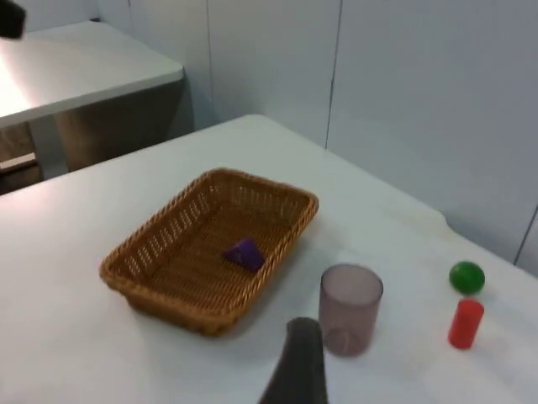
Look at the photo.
- is the tinted plastic cup thinner than 0.03 meters across
Yes or no?
- No.
- Can you tell me which is farther away, the basket or the tinted plastic cup?
- The basket is further away.
- How long is the tinted plastic cup in actual size, in m? No need to be exact.
- That's around 0.11 meters.
- The red cylinder at (469, 311) and the tinted plastic cup at (351, 289): distance, in m? No need to be exact.
- I get 0.14 meters.
